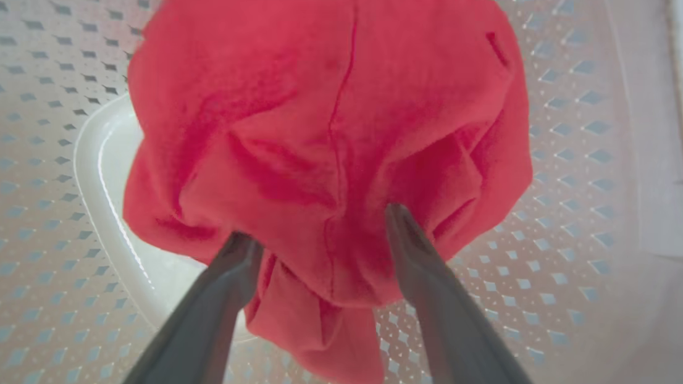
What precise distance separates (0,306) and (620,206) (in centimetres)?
28.1

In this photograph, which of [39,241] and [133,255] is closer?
[39,241]

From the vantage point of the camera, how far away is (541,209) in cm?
18.1

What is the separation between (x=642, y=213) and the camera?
0.128 meters

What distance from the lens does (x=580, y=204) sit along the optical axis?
0.511 feet

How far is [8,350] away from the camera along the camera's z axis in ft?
0.396

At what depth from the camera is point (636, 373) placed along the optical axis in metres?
0.117

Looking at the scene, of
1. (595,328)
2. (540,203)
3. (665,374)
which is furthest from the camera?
(540,203)

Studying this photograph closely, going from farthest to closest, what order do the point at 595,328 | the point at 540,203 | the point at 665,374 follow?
the point at 540,203
the point at 595,328
the point at 665,374

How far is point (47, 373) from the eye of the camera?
13.1 cm

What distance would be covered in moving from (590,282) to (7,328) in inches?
10.76

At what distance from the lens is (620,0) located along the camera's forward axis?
10.9 centimetres

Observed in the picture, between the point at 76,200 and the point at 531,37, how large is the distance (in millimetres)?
262

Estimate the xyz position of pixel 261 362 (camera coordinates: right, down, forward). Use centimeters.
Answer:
(-5.3, 11.4, 20.0)

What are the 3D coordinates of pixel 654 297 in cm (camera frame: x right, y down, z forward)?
(13.0, 4.4, 12.3)

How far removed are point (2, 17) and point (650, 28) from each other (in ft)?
0.766

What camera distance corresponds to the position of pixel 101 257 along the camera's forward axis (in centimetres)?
18.2

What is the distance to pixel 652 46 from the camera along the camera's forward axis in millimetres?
107

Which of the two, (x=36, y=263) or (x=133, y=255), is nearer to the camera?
(x=36, y=263)

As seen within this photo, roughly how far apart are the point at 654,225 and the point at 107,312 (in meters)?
0.280

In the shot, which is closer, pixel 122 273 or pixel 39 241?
pixel 39 241

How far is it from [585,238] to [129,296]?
26.8 centimetres

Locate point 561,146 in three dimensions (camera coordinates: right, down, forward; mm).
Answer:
(114, -24, 158)
